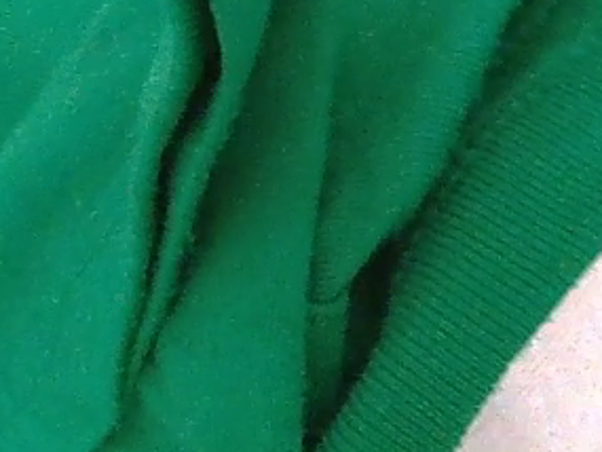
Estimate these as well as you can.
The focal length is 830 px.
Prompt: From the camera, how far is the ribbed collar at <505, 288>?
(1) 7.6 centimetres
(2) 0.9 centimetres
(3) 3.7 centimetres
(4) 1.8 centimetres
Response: (1)

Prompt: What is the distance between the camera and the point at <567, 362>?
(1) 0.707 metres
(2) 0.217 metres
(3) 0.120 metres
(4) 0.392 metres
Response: (2)

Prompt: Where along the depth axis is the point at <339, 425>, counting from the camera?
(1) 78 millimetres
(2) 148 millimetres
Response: (1)

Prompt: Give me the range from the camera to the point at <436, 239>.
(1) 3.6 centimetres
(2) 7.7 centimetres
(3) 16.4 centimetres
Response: (2)

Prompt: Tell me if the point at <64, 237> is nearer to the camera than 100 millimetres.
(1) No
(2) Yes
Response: (1)

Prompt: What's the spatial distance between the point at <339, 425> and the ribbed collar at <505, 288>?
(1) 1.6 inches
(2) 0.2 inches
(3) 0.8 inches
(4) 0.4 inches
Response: (3)

